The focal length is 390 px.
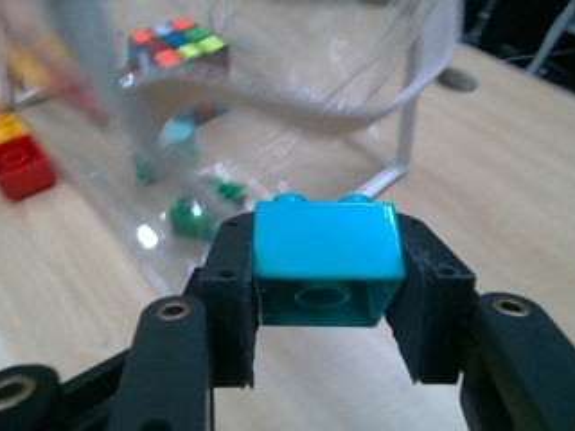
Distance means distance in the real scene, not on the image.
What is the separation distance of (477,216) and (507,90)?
7.97 inches

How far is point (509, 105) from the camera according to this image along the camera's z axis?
15.26 inches

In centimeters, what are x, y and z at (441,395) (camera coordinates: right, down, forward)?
(7.7, 9.1, 19.6)

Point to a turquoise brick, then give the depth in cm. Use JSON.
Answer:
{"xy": [326, 261], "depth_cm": 8.6}

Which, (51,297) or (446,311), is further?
(51,297)

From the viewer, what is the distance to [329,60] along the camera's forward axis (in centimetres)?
40.3

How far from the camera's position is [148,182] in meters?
0.266

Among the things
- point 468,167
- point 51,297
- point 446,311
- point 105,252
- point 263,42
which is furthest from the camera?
point 263,42

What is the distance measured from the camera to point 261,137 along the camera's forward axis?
1.024 feet

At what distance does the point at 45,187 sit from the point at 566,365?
284mm

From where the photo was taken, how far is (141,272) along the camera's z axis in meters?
0.223

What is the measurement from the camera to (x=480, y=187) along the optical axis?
0.302 m

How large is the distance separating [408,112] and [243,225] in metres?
0.210

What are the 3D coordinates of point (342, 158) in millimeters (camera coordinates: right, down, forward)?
(43, -44, 306)

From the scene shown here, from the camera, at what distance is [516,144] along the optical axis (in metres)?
0.345

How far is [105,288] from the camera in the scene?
0.214 meters

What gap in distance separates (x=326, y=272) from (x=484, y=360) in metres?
0.034

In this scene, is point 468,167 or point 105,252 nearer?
point 105,252
